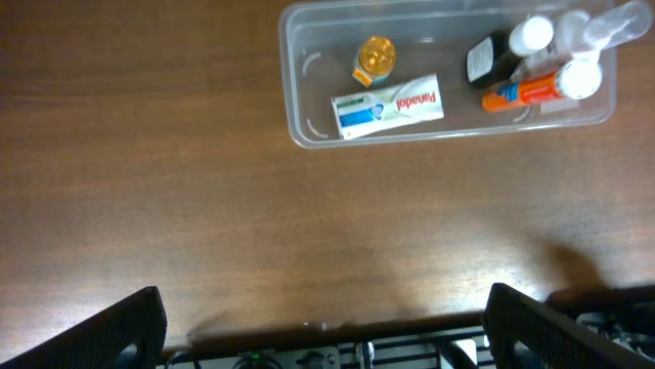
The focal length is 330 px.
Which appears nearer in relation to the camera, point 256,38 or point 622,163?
point 256,38

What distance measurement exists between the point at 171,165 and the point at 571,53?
438 millimetres

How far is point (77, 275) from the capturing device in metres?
0.397

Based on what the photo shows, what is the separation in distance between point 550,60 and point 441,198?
184 mm

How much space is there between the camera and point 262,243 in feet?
1.342

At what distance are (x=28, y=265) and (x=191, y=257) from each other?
0.632 feet

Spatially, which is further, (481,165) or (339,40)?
(481,165)

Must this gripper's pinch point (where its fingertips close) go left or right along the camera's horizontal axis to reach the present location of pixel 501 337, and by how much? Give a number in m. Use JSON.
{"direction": "right", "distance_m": 0.047}

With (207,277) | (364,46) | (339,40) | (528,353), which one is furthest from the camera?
(207,277)

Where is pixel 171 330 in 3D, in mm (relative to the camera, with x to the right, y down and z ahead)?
(-195, 179, 408)

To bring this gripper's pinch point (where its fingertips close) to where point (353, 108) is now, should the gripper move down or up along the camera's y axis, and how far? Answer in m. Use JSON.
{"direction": "up", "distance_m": 0.120}

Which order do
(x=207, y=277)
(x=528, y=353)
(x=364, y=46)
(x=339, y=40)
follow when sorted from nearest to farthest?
(x=528, y=353) → (x=364, y=46) → (x=339, y=40) → (x=207, y=277)

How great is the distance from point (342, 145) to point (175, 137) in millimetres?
199

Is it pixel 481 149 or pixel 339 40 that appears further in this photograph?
pixel 481 149

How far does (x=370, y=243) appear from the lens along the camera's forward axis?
0.417 metres

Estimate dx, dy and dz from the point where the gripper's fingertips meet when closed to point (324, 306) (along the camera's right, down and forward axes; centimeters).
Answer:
(-0.4, 11.9, 32.3)

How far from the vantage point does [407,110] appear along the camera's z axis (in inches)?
14.88

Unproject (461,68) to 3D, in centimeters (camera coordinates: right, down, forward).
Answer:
(16.4, -14.5, 41.0)

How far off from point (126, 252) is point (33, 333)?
148 mm

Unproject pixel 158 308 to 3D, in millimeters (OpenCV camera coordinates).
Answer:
(-48, 35, 93)

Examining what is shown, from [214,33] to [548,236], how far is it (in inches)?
19.32

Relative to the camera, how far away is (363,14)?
0.322 meters

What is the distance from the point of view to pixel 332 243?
1.359 feet

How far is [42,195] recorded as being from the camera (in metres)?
0.389

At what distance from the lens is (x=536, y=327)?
0.073 meters

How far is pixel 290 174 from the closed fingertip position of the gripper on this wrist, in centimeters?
31.7

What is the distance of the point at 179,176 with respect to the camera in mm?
398
